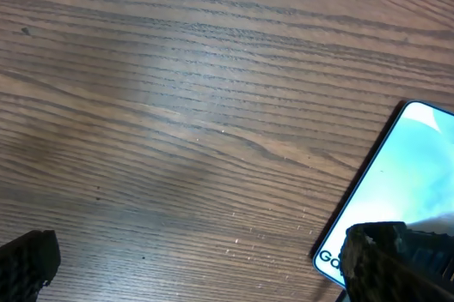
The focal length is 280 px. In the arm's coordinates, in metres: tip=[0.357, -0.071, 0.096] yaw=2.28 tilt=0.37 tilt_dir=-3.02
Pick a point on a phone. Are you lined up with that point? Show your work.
Phone: pixel (410, 190)
Going straight down, the gripper lands at: (155, 173)
Gap right in the picture: about 0.213 m
Gap up in the picture: about -0.022 m
Picture right, in the arm's axes = (cos(yaw), sin(yaw)) = (cos(2.28), sin(2.28)) = (-0.651, 0.759)
Picture up, in the arm's axes = (-sin(yaw), cos(yaw)) = (-0.759, -0.651)
Move = gap right * picture right + gap up * picture up = 0.213 * (-0.651, 0.759) + (-0.022) * (-0.759, -0.651) = (-0.122, 0.176) m
New position = tip + move = (0.357, -0.071) + (-0.122, 0.176) = (0.235, 0.105) m
Length of the move = sqrt((-0.122)^2 + 0.176^2) = 0.214 m
Lined up (within 0.02 m)? 0.214 >= 0.02, so no
